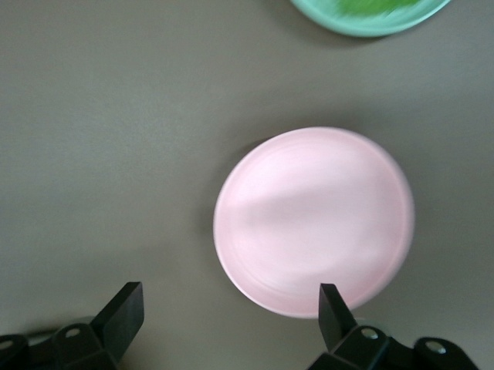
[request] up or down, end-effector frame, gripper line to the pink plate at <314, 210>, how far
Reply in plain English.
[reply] 2.5 cm up.
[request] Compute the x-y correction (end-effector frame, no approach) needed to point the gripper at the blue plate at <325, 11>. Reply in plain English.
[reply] 8.0 cm right and 21.4 cm up should do it.
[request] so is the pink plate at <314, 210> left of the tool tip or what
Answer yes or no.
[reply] no
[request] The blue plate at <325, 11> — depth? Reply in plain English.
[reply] I'd estimate 27.3 cm.
